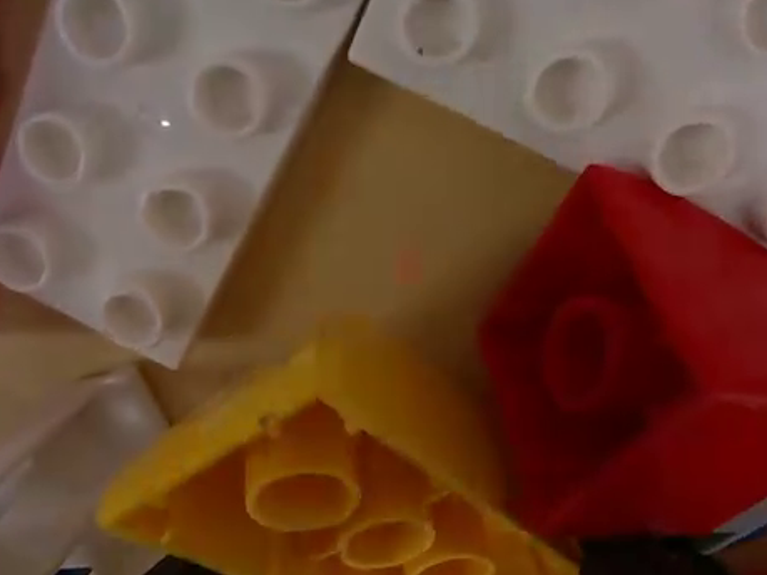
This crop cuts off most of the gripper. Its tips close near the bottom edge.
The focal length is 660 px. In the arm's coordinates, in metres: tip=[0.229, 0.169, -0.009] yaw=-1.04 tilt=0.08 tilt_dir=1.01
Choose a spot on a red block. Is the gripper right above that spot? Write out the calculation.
Red block: at (672, 432)
Going straight down, the gripper lands at: (413, 554)
Offset right in the image ≈ 0.027 m
Offset up in the image ≈ 0.032 m
Image right, in the arm's axes = (cos(yaw), sin(yaw)) = (cos(-1.04), sin(-1.04)) = (0.506, -0.862)
Image up, in the arm's axes = (-sin(yaw), cos(yaw)) = (0.862, 0.506)
Move = offset right × image right + offset up × image up = 0.027 × (0.506, -0.862) + 0.032 × (0.862, 0.506) = (0.041, -0.007) m
New position = tip + move = (0.229, 0.169) + (0.041, -0.007) = (0.270, 0.162) m
Length of the move = √(0.041² + (-0.007)²) = 0.042 m
Lined up (within 0.02 m)? 0.042 ≥ 0.02, so no
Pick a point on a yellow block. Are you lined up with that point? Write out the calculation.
Yellow block: at (338, 485)
Going straight down, the gripper lands at: (413, 554)
Offset right in the image ≈ -0.008 m
Offset up in the image ≈ 0.021 m
Image right, in the arm's axes = (cos(yaw), sin(yaw)) = (cos(-1.04), sin(-1.04)) = (0.506, -0.862)
Image up, in the arm's axes = (-sin(yaw), cos(yaw)) = (0.862, 0.506)
Move = offset right × image right + offset up × image up = -0.008 × (0.506, -0.862) + 0.021 × (0.862, 0.506) = (0.014, 0.018) m
New position = tip + move = (0.229, 0.169) + (0.014, 0.018) = (0.243, 0.187) m
Length of the move = √(0.014² + 0.018²) = 0.023 m
Lined up (within 0.02 m)? 0.023 ≥ 0.02, so no
